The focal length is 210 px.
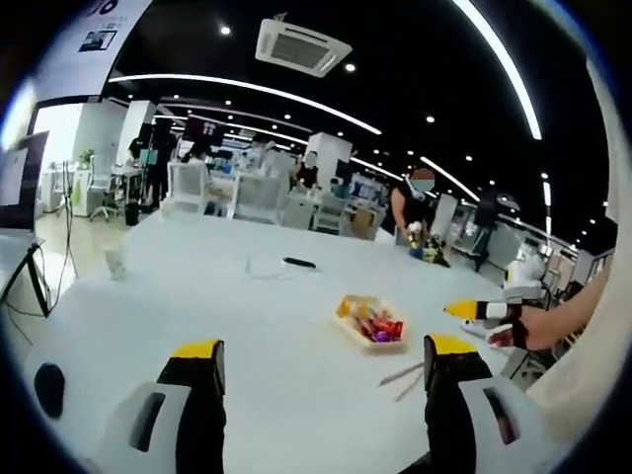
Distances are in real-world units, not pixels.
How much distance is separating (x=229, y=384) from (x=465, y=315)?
0.38 meters

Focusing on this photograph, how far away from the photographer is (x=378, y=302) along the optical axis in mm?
582

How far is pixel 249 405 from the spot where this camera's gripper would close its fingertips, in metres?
0.23

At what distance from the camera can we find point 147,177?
8.773 ft

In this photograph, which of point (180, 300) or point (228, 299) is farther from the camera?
point (228, 299)

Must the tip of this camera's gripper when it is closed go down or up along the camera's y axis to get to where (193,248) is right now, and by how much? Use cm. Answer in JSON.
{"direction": "up", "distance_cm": 3.2}

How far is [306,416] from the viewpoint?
0.751ft

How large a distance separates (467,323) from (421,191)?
1419mm

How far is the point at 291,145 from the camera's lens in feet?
18.79

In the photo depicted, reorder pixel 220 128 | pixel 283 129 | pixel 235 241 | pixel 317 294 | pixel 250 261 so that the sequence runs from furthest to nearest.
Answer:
pixel 283 129, pixel 220 128, pixel 235 241, pixel 250 261, pixel 317 294

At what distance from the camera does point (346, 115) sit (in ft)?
12.07

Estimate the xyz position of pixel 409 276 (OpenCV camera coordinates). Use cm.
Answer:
(42.9, 16.6, 95.0)

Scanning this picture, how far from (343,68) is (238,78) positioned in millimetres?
1835

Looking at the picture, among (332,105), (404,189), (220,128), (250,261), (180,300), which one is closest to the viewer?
(180,300)

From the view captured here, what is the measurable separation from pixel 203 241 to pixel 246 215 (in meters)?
1.15

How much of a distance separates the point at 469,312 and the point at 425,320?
0.37 m

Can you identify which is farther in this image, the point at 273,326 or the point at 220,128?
the point at 220,128

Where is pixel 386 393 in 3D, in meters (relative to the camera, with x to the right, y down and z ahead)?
(0.118, 0.272, 0.294)

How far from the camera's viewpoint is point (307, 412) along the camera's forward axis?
23.6 centimetres

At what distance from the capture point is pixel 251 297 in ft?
1.58

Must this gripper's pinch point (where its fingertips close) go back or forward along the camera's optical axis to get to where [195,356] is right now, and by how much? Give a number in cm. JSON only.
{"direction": "back", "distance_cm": 5.2}

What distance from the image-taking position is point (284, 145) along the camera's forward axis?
5.68 meters

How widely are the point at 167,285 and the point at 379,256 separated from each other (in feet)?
3.42

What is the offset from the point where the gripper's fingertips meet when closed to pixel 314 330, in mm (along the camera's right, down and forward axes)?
(-12, 142, 310)

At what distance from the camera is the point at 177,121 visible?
444.8 cm

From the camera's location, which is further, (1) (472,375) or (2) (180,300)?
(2) (180,300)

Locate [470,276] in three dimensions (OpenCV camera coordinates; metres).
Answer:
(1.188, 0.264, 1.348)
